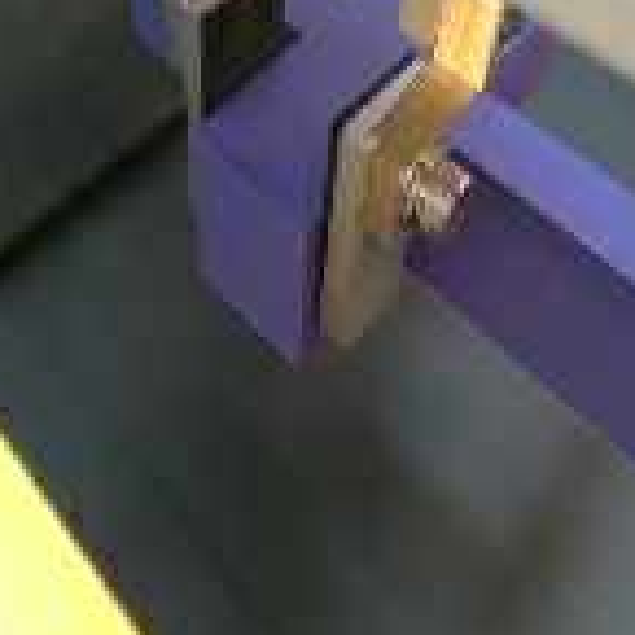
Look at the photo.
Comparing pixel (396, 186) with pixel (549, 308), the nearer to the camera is pixel (396, 186).
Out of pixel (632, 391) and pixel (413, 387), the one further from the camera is pixel (413, 387).
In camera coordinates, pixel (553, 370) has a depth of 5.9 inches.
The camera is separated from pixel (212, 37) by 5.4 inches.
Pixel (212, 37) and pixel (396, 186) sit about 1.8 inches from each other.
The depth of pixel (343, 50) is 6.3 inches.
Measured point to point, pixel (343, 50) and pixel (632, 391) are 3.2 inches apart.
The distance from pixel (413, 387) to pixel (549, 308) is 3.1 inches.
